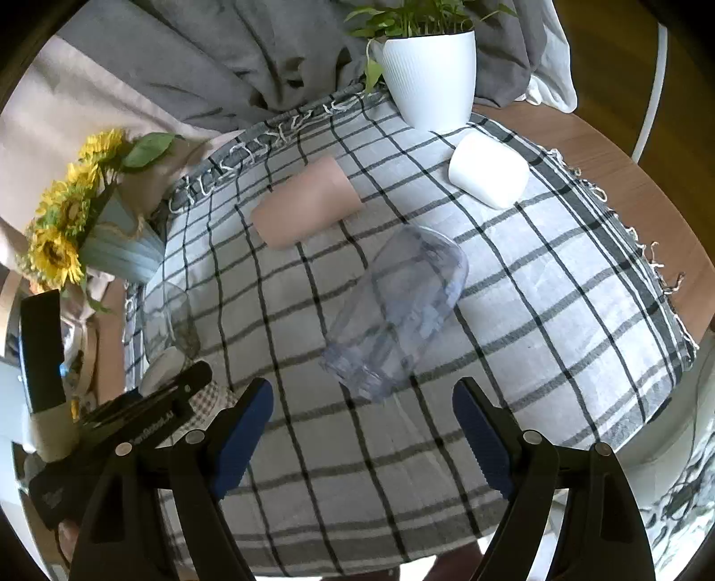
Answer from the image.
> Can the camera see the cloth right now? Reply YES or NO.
YES
